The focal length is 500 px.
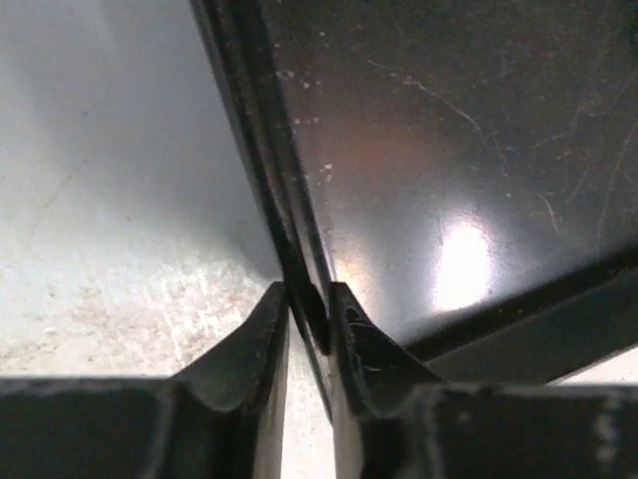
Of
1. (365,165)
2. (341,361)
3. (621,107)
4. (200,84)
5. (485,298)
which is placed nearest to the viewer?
(341,361)

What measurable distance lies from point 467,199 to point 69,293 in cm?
12.2

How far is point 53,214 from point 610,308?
0.690 feet

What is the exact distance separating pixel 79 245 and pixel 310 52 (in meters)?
0.075

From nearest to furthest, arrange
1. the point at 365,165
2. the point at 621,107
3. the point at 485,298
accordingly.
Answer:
the point at 365,165 → the point at 621,107 → the point at 485,298

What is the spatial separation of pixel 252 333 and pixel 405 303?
0.302 ft

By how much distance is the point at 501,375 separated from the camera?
198 millimetres

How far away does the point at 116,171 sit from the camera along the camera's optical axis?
120mm

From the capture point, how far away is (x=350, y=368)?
0.085 m

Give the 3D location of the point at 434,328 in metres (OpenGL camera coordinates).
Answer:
(0.045, -0.035, -0.196)

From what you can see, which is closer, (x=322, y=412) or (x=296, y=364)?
(x=296, y=364)

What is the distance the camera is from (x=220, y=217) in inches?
5.37

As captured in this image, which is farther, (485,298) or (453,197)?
(485,298)

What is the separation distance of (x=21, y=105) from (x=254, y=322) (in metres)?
0.067

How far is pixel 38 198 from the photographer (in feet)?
0.384

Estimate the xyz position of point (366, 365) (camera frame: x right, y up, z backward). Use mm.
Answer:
(8, -21, -85)

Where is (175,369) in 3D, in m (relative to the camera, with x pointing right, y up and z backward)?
(-0.047, -0.042, -0.163)

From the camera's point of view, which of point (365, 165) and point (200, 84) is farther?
point (365, 165)

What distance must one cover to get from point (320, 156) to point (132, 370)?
0.293ft

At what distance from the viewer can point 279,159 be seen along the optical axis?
130 mm

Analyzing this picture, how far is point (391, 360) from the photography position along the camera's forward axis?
0.088 metres

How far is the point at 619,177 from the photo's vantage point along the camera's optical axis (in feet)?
0.596

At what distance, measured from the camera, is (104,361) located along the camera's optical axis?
5.98 inches
